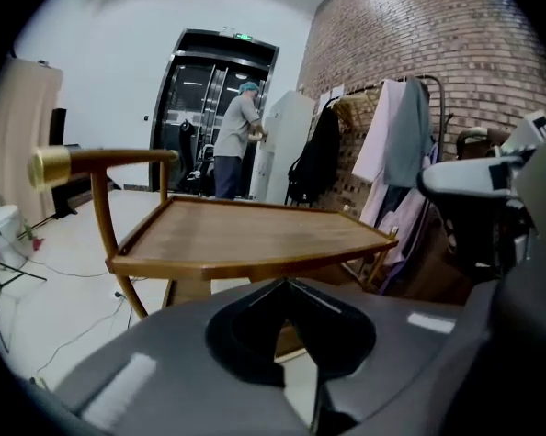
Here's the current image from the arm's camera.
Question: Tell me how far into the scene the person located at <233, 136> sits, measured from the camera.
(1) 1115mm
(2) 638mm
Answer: (1) 1115mm

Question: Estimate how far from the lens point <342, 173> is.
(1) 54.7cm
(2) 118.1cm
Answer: (2) 118.1cm

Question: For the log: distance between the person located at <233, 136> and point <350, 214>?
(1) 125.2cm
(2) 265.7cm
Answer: (1) 125.2cm

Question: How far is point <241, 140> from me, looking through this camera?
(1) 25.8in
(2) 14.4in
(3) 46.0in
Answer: (3) 46.0in

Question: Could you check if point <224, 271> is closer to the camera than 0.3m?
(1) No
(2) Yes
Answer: (2) Yes

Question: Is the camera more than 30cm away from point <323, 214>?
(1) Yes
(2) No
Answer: (1) Yes

